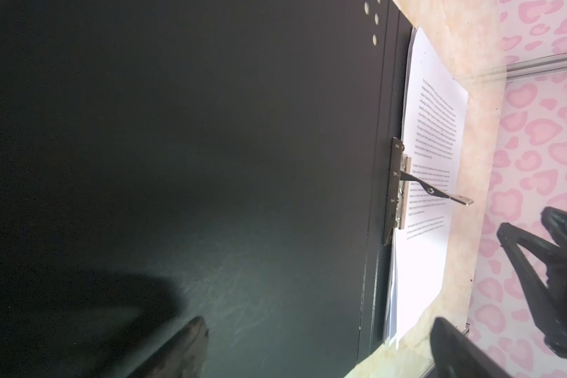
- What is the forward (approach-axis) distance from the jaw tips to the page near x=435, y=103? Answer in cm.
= 24.2
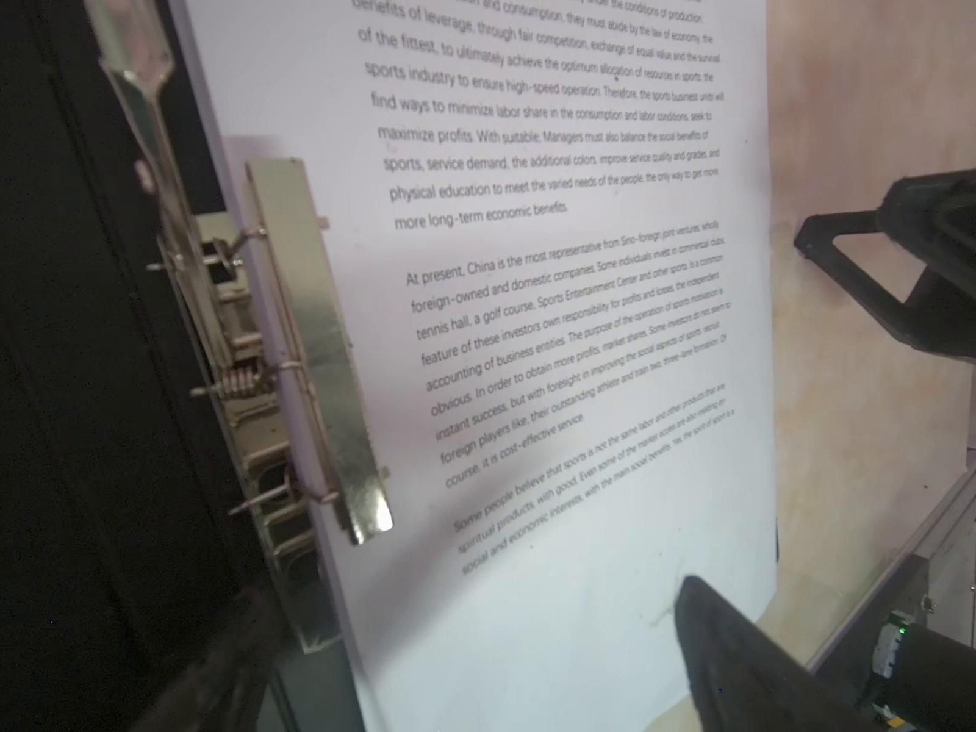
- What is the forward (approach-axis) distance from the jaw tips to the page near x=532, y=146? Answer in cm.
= 7.1
